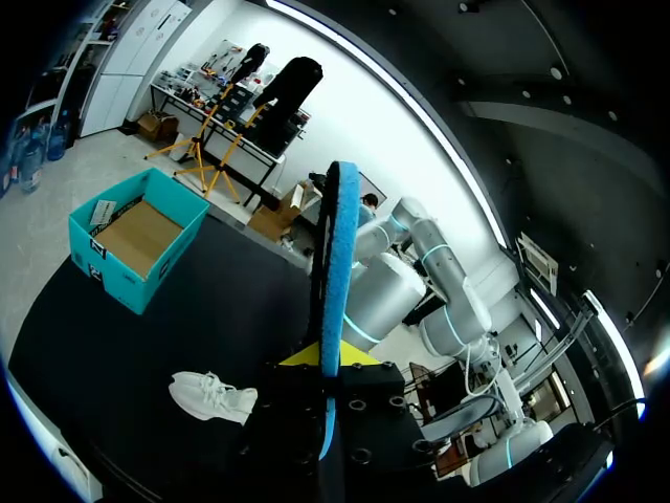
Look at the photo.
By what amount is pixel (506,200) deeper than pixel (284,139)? ~554 mm
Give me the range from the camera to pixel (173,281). ~531 mm
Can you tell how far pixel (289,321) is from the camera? ~792 mm
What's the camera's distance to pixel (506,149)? ~2320 mm
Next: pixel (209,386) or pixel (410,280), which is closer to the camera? pixel (410,280)
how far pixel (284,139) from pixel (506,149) ~3262 mm
